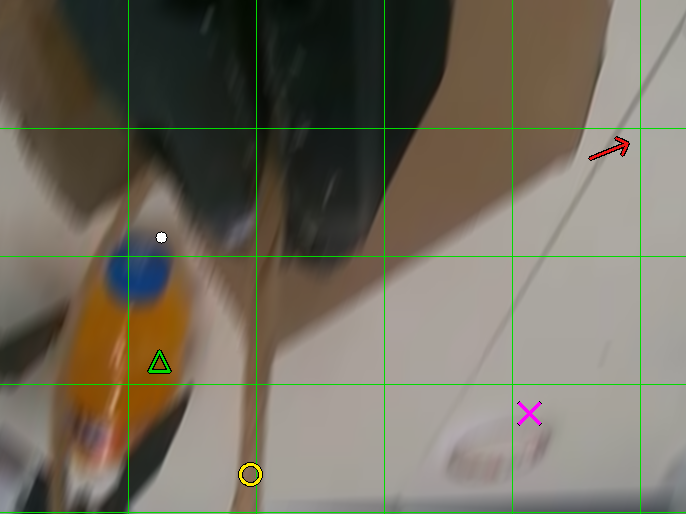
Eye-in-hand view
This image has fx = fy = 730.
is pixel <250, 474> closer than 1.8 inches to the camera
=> no
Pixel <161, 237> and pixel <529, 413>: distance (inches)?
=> 13.3 inches
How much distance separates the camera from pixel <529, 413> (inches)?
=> 22.5 inches
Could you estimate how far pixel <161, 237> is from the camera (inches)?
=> 14.4 inches
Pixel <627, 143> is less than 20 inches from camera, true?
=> yes
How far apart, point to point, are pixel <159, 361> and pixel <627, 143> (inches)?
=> 10.0 inches
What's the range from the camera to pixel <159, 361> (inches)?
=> 14.3 inches
